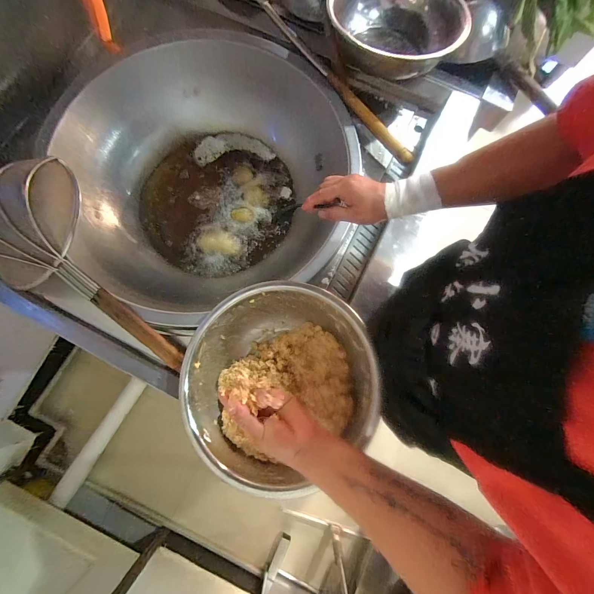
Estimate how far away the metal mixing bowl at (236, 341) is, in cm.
59.0
